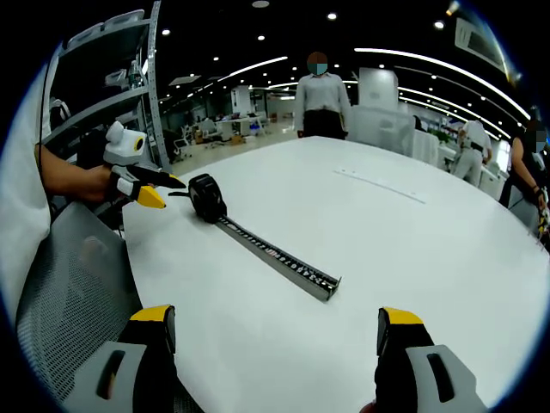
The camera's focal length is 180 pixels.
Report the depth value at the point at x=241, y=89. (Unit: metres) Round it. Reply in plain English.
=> I'd say 4.86 meters.
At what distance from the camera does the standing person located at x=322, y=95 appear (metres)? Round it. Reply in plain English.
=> 1.24 meters from the camera.
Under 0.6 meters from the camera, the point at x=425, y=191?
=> Yes.
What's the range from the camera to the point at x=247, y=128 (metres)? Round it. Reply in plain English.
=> I'd estimate 4.43 meters.
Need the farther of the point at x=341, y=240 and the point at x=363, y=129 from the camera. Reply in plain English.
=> The point at x=363, y=129 is further away.
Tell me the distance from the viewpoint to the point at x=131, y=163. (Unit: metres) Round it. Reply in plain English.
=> It's about 0.25 meters away.
